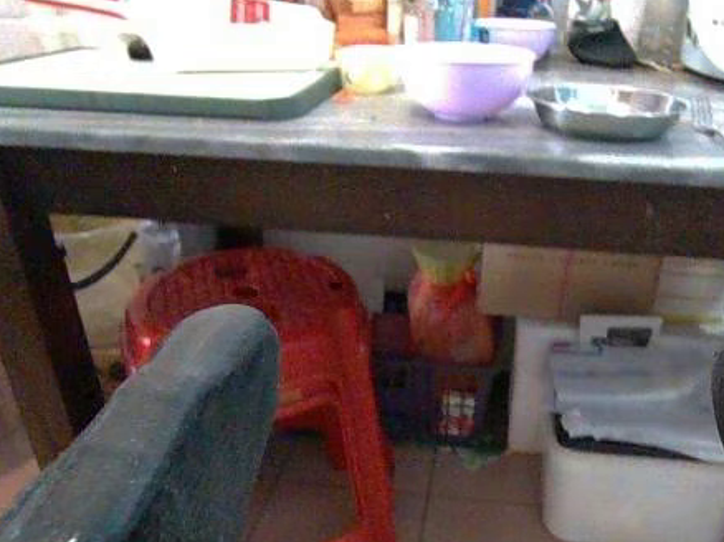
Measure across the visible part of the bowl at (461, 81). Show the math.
Actual size ≈ 12.0 cm
Endpoints: (404, 81), (526, 81)
Apparent size = 526 - 404 = 122 px
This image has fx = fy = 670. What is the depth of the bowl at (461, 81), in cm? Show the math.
Depth = focal length · actual size / apparent size = 670 · 12.0 / 122 = 65.9 cm
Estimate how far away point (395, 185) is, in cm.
59.4
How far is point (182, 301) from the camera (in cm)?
85.4
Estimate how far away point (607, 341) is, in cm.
113.6
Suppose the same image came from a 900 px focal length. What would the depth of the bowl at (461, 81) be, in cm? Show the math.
Depth = focal length · actual size / apparent size = 900 · 12.0 / 122 = 88.5 cm
